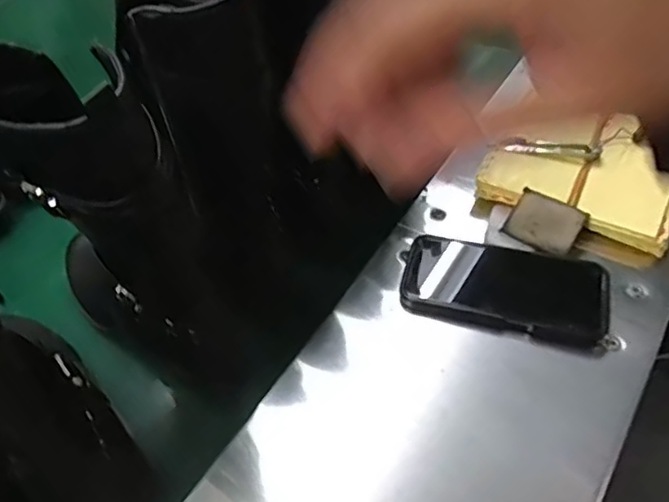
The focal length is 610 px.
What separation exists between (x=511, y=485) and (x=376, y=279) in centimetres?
30.3

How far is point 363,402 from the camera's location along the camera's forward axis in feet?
2.551

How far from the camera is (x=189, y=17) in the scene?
35.9cm

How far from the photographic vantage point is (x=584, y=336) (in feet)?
1.650

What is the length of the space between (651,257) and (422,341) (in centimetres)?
27.7

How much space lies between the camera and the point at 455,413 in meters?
0.769

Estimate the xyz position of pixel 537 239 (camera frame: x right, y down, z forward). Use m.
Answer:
(0.184, -0.010, 0.570)

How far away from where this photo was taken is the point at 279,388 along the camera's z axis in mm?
767

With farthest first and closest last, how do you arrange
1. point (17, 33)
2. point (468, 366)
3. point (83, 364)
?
point (17, 33)
point (468, 366)
point (83, 364)

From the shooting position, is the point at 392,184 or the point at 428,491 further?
the point at 428,491

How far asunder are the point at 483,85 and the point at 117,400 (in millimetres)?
467

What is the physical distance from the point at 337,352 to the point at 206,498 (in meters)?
0.252

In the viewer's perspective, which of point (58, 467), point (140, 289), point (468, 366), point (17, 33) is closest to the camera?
point (58, 467)

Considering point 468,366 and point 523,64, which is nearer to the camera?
point 523,64

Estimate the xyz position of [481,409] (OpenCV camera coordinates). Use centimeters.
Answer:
(17.9, 19.4, 75.9)

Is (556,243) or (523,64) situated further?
(556,243)

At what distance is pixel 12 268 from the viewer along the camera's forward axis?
57.1 cm

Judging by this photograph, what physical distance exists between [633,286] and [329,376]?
36.5cm

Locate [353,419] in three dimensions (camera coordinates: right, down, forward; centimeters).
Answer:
(2.3, 21.5, 78.2)

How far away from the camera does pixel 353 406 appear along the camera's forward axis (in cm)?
77.8

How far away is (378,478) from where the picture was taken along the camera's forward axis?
800mm

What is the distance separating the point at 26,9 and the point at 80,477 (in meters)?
0.972

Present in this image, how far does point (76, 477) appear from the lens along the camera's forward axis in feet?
1.173
